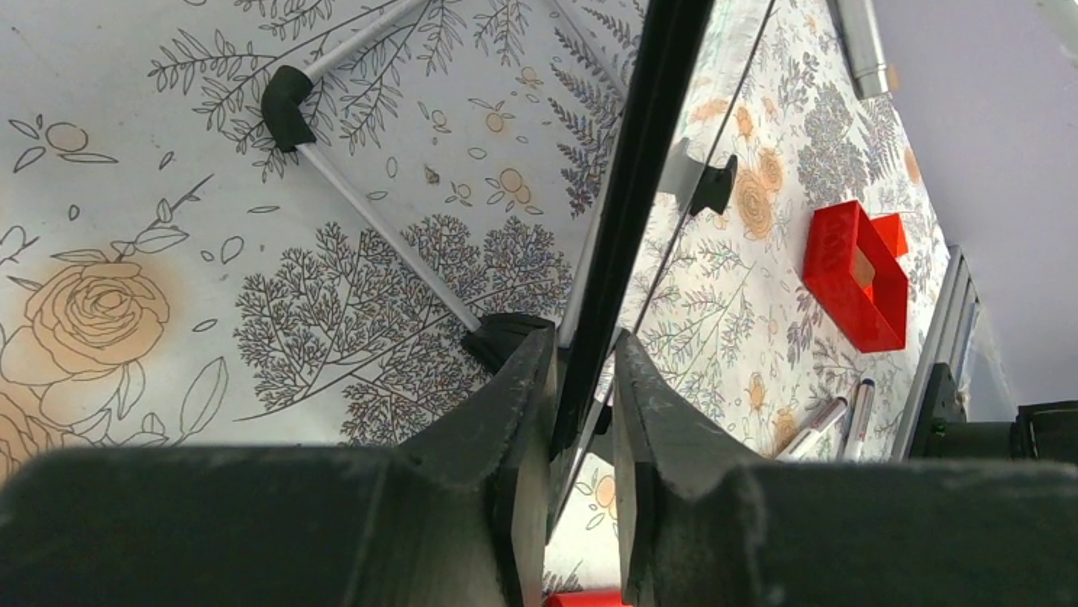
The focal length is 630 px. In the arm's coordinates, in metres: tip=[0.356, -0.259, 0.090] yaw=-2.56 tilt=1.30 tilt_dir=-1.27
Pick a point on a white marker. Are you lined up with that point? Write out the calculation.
White marker: at (857, 432)
Spot straight below the gripper: (411, 380)
Error right in the picture ≈ 0.341 m
Error up in the picture ≈ -0.004 m
Picture right, in the arm's axes = (cos(yaw), sin(yaw)) = (cos(-2.56), sin(-2.56)) = (-0.836, -0.549)
Picture up, in the arm's axes = (-sin(yaw), cos(yaw)) = (0.549, -0.836)
Move = error right · picture right + error up · picture up = 0.341 · (-0.836, -0.549) + (-0.004) · (0.549, -0.836) = (-0.287, -0.184) m
Target = tip + move = (0.356, -0.259) + (-0.287, -0.184) = (0.069, -0.443) m
Length of the move = √((-0.287)² + (-0.184)²) = 0.341 m
Lined up (within 0.02 m)? 0.341 ≥ 0.02, so no
